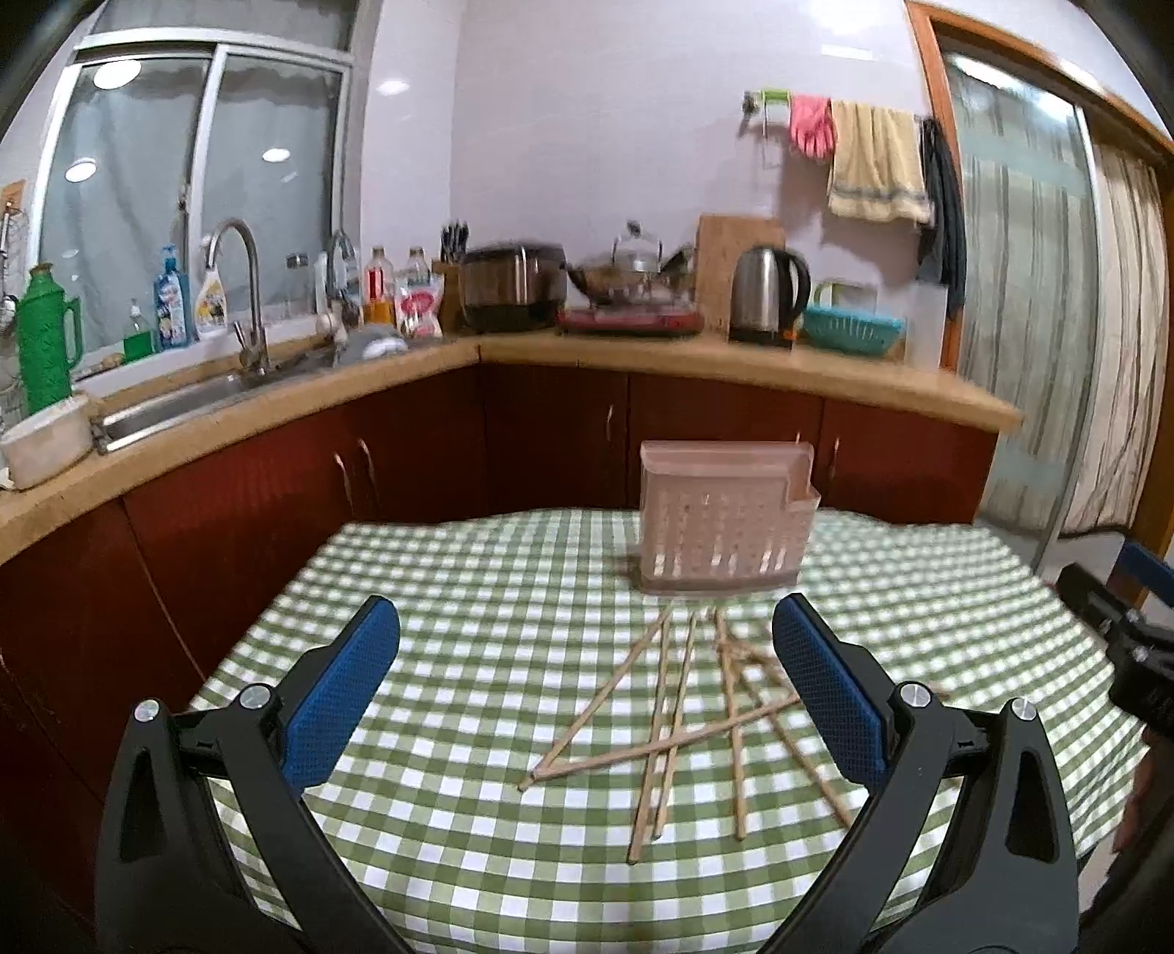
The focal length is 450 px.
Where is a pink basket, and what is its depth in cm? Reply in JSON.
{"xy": [727, 514], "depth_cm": 41.8}
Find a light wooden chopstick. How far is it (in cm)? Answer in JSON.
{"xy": [642, 643], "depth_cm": 39.2}
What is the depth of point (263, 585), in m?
0.55
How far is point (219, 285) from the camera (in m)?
0.81
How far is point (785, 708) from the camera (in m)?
0.31
